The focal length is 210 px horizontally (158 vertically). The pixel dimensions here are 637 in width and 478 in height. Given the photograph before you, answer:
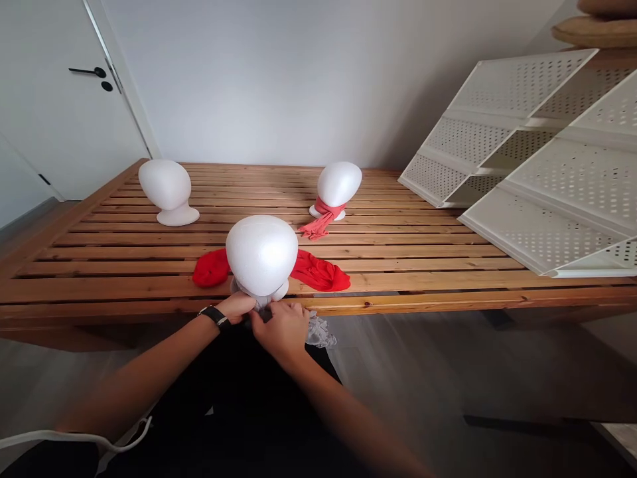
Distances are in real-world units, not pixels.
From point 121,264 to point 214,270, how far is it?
0.302 metres

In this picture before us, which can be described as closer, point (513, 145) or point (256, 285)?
point (256, 285)

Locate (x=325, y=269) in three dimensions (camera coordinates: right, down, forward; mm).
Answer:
(15, 123, 643)

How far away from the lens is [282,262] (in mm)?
423

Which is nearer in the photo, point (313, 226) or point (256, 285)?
point (256, 285)

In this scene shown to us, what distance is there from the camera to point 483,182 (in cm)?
143.2

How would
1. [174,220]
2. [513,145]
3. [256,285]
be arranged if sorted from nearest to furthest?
1. [256,285]
2. [174,220]
3. [513,145]

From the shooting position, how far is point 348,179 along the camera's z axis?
797 millimetres

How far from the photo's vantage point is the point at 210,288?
522 mm

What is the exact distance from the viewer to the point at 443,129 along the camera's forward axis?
1.163 metres

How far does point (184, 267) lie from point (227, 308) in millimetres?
309

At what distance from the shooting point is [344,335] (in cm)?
102.5

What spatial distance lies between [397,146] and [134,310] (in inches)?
78.37

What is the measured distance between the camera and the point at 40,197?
1.135m

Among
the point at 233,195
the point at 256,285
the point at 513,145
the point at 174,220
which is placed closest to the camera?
the point at 256,285

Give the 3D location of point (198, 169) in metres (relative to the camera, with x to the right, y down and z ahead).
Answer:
(-0.694, -0.546, 1.084)

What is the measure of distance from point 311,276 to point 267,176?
905 millimetres

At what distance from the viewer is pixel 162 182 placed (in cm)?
57.4

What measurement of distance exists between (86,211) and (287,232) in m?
0.919

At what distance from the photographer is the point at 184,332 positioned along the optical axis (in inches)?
12.68

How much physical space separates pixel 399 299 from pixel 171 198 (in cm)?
81.3

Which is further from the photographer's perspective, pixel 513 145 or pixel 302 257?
pixel 513 145

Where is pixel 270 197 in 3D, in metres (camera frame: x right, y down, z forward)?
(-0.242, -0.275, 1.002)
